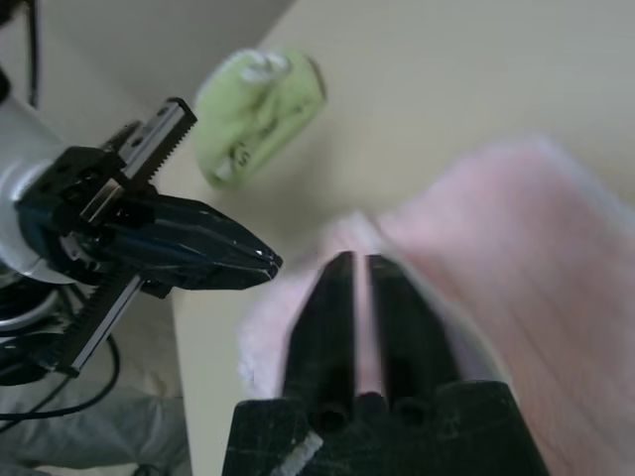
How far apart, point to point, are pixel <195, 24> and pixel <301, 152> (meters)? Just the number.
0.742

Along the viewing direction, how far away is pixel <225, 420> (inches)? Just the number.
9.4

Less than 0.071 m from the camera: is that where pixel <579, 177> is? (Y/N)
N

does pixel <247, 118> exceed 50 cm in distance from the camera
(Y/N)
N

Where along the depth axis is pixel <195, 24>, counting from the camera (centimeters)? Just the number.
91.7

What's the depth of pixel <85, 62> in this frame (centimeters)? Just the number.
91.5

